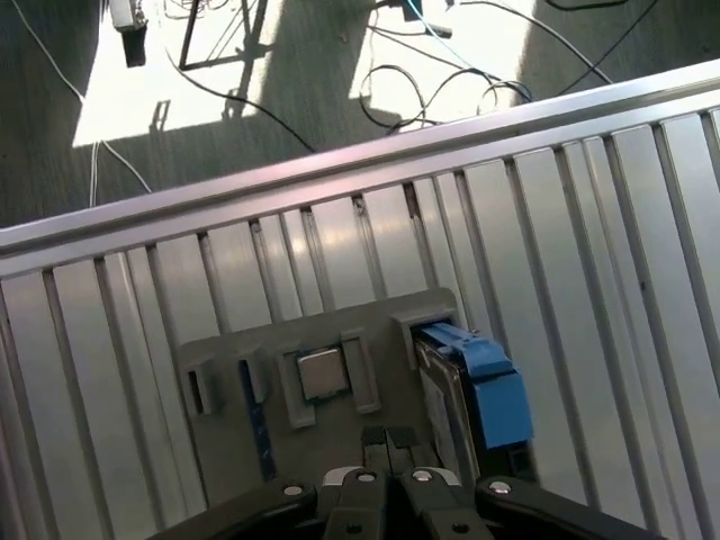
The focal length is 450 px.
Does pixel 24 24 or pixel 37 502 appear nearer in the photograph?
pixel 37 502

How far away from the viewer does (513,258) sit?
340 mm

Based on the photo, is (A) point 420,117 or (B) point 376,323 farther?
(A) point 420,117

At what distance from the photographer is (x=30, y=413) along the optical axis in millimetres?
331

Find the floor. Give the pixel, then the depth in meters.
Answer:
(280, 80), 1.186 meters

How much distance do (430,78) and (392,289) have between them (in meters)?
1.029

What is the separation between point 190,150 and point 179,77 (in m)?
0.200

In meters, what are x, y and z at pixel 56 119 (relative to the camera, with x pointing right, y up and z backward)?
(-0.802, 0.415, -1.178)

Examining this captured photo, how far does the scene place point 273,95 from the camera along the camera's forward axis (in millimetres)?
1185

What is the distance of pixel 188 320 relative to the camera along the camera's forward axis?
335 millimetres

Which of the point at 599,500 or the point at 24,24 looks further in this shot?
the point at 24,24

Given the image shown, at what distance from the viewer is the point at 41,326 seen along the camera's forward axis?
332 millimetres

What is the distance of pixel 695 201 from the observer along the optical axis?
34.4 cm

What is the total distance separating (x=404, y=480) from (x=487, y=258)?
24.8cm

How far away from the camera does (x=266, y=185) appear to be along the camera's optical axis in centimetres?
33.8

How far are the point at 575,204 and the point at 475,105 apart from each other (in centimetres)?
95.9

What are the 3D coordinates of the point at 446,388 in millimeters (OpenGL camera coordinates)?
(41, -53, -208)

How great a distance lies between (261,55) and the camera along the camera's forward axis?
118.6 centimetres

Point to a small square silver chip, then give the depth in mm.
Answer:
(322,374), 317 mm
